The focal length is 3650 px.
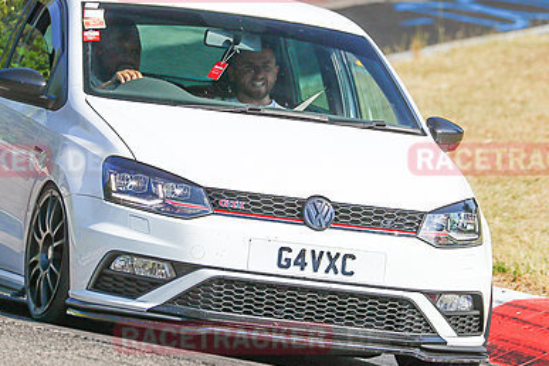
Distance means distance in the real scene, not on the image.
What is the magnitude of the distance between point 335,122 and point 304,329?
82.2 inches

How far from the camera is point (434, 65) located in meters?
34.1

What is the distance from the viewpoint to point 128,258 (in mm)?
15418

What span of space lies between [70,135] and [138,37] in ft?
5.16

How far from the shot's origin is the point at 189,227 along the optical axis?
15.3 m

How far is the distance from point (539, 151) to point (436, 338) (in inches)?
500

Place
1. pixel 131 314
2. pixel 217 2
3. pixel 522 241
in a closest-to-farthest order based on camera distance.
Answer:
1. pixel 131 314
2. pixel 217 2
3. pixel 522 241

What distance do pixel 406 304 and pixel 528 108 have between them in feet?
51.3

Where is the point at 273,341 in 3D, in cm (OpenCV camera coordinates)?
(-1, 67, 1544)

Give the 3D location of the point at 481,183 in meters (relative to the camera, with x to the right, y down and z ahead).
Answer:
(1.54, 0.01, 27.10)

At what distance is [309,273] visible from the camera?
1550cm

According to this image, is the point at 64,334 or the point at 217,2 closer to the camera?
the point at 64,334

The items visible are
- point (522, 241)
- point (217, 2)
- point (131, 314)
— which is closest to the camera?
point (131, 314)

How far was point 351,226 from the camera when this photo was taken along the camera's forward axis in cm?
1574

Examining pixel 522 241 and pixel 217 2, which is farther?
pixel 522 241

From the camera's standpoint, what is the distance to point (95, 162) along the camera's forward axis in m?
15.7

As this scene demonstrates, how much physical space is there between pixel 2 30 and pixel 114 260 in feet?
12.9

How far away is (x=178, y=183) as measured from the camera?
610 inches

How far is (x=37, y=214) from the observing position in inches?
651

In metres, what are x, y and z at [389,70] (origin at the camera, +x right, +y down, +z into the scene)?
(0.59, -0.58, 18.77)

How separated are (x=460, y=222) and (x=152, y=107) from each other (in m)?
1.53

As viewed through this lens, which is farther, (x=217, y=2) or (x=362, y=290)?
(x=217, y=2)

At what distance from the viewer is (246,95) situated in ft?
58.2
